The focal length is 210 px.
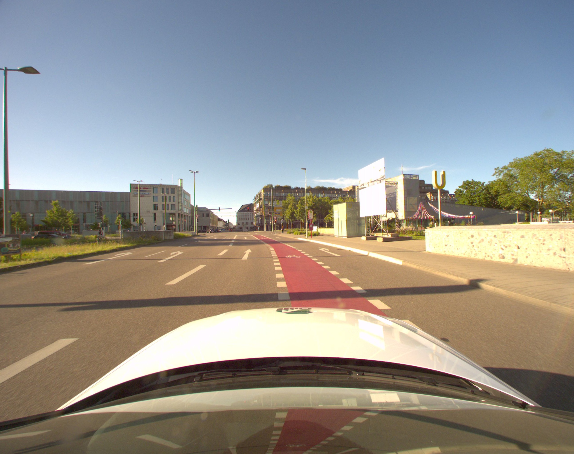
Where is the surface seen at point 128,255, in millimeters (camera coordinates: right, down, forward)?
(-8833, 1590, 11671)

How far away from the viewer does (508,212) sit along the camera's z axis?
57.0 metres

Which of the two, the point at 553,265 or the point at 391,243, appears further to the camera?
the point at 391,243

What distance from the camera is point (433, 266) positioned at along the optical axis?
24.0 feet

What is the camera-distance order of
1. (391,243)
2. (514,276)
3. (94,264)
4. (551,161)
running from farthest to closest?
1. (551,161)
2. (391,243)
3. (94,264)
4. (514,276)

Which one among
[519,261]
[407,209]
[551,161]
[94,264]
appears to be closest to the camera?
[519,261]

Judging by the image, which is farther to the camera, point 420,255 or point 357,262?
point 420,255

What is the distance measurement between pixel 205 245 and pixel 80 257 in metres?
8.07

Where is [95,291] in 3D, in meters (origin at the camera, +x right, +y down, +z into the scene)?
(-4.64, 1.54, 5.11)

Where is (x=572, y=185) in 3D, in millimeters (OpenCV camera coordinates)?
(72228, -10079, 55174)

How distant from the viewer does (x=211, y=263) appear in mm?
9057

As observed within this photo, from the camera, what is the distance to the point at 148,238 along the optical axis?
74.2 ft

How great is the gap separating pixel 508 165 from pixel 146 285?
4016 inches

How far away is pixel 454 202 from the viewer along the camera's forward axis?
5539 cm

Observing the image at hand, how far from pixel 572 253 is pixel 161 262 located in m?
14.5

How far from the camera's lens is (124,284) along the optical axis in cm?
573

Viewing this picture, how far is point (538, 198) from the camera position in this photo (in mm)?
70367

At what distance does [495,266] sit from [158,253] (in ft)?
50.7

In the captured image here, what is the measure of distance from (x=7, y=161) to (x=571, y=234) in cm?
2152

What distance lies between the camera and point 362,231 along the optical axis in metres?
25.6

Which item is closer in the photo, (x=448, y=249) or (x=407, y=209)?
(x=448, y=249)

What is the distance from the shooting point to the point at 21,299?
461cm

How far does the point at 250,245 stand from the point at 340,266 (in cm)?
1071
